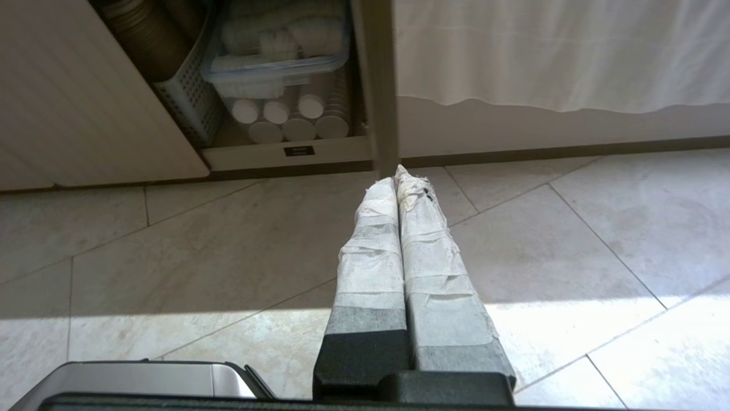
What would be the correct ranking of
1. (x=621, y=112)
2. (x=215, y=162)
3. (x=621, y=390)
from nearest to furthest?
(x=621, y=390), (x=621, y=112), (x=215, y=162)

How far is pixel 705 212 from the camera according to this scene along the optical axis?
30.30 inches

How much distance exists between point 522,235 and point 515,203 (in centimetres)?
8.3

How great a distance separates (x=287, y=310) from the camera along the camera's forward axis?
0.743 meters

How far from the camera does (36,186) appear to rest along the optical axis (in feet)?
3.046

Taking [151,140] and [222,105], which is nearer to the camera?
[151,140]

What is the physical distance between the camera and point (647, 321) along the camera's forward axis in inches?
25.89

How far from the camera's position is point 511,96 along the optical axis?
0.695 meters

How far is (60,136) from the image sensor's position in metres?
0.774

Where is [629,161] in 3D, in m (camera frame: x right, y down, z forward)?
(0.626, -0.109, 0.862)

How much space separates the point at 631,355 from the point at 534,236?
267 millimetres

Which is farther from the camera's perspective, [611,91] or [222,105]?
[222,105]

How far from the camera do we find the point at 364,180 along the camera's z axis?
91.5cm

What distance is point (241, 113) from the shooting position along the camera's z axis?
0.806m

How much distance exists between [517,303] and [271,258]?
20.48 inches

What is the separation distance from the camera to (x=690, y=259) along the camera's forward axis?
716mm

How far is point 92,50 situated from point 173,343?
55.2 centimetres

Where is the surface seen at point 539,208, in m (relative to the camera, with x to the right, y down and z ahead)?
(0.386, 0.004, 0.815)

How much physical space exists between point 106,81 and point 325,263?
537mm

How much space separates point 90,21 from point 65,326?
24.41 inches

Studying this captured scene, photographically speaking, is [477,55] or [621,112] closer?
[477,55]

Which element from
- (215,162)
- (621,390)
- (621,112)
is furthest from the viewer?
(215,162)

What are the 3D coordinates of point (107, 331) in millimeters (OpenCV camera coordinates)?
(-543, 260, 756)
